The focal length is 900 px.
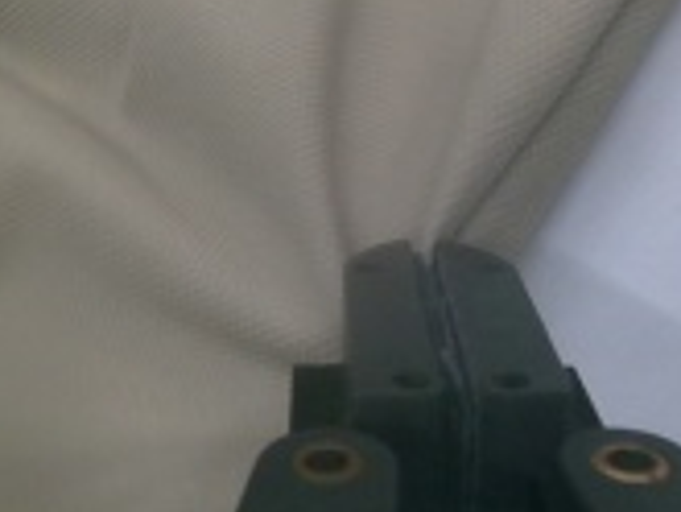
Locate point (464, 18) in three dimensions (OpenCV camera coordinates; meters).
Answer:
(0.019, -0.037, 0.139)

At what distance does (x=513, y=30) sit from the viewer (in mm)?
126

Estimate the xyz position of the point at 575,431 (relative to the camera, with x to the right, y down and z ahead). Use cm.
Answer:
(2.1, 1.6, 8.1)

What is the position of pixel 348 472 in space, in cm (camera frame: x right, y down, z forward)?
(0.1, 1.7, 6.9)

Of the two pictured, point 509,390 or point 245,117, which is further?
point 245,117

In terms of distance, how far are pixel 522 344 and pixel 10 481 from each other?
0.262 ft

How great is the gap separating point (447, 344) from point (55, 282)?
0.073 metres

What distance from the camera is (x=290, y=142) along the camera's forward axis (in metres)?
0.132

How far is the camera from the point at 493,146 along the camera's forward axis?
11.9 cm

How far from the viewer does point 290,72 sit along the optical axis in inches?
5.41

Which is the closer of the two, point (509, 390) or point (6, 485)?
point (509, 390)

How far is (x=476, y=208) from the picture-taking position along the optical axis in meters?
0.121

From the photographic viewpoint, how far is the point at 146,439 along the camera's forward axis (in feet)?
0.404

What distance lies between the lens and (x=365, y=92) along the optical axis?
0.138 meters

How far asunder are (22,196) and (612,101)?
0.298ft

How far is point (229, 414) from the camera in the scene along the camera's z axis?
0.122 m

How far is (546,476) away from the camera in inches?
2.87

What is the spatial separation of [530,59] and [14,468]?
0.093 meters

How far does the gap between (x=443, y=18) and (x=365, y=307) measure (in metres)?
0.065
